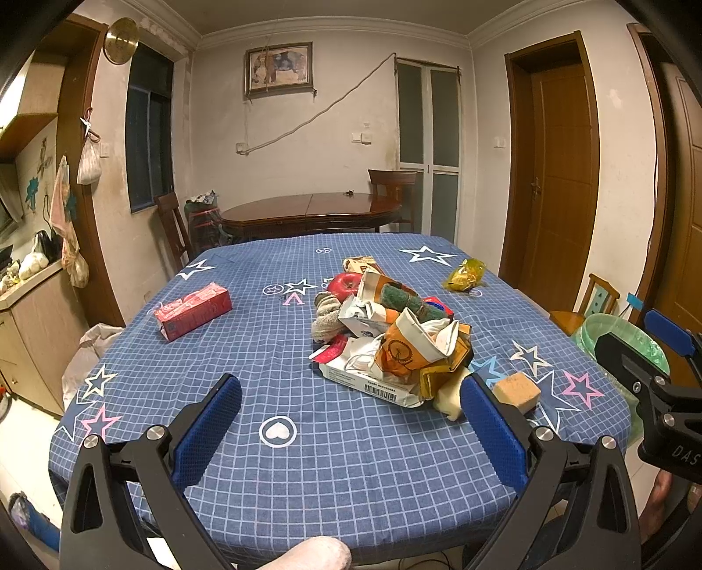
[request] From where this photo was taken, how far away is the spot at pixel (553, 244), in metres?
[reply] It's about 1.57 m away.
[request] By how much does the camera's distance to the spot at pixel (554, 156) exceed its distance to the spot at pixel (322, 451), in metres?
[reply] The spot at pixel (554, 156) sits 1.14 m further back.
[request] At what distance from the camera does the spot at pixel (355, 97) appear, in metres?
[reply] Maybe 1.83 m.
